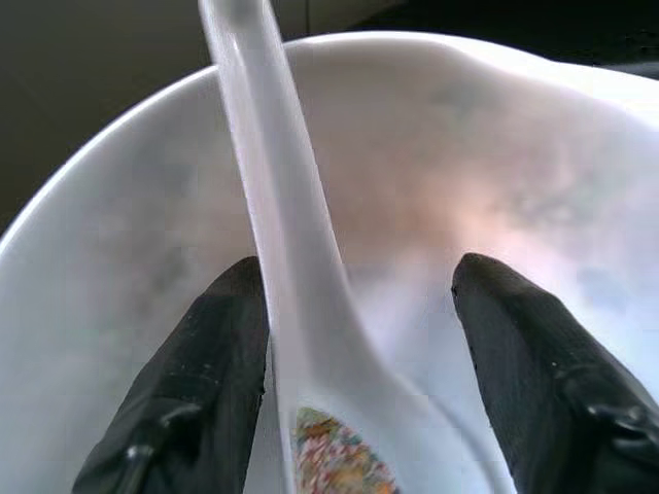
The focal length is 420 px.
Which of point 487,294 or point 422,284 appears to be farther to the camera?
point 422,284

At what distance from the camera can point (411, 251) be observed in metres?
0.110

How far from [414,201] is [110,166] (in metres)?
0.072

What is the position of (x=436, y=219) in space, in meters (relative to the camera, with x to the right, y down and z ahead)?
(0.029, -0.006, 0.112)

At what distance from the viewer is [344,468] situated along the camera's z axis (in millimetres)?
90

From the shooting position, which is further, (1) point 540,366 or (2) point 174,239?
(2) point 174,239

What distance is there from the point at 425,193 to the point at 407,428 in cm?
5.8

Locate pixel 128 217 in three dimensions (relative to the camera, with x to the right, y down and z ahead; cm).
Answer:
(-4.4, -0.5, 9.1)

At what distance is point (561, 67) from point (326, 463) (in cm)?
10.2

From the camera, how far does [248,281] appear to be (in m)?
0.087

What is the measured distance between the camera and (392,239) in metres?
0.109

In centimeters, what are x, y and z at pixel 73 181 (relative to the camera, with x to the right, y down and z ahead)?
(-5.1, -1.2, 8.2)

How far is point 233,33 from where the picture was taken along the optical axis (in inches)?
2.97

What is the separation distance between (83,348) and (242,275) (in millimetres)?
39

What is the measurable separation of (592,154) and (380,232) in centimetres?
5.2

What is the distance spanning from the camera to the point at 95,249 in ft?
0.292

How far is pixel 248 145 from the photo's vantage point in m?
0.082

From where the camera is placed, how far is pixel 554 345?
0.064 m

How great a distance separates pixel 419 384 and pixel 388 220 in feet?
0.134

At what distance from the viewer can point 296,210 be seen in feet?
0.282
